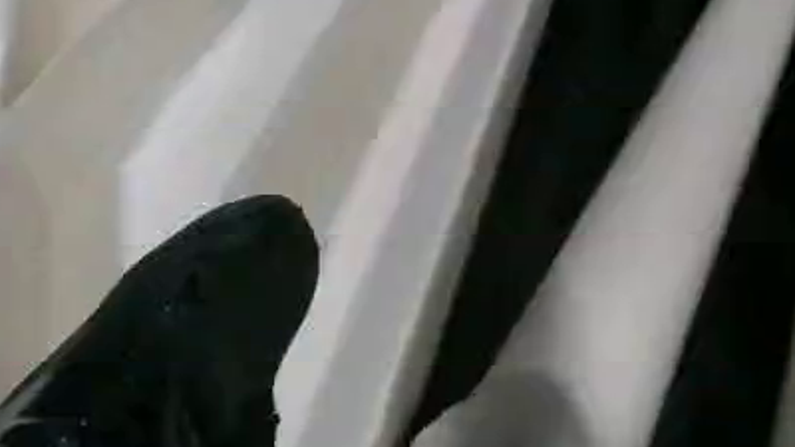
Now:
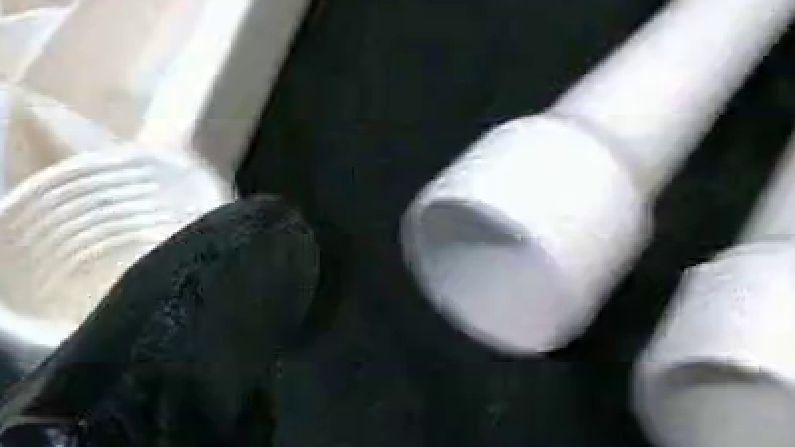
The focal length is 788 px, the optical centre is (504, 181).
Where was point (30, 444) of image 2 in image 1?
on the gripper
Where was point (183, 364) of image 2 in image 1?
on the gripper
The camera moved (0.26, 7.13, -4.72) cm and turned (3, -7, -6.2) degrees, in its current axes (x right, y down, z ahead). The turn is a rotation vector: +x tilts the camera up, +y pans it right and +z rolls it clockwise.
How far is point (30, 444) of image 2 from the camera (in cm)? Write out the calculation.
Same point in image 1: it moves with the camera, so can't triangulate
Depth ≈ 5.8 cm
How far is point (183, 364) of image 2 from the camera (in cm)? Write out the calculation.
Same point in image 1: it moves with the camera, so can't triangulate
Depth ≈ 7.2 cm
